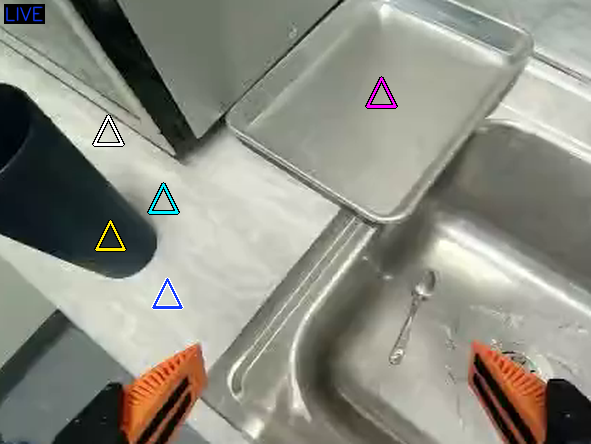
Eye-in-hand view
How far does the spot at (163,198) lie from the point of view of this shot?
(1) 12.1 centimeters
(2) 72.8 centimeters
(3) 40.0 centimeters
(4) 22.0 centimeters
3
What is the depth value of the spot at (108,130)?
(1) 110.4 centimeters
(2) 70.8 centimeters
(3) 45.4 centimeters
3
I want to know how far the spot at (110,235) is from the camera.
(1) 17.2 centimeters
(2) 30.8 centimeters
2
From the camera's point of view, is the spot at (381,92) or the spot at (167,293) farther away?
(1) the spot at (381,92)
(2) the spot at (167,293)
1
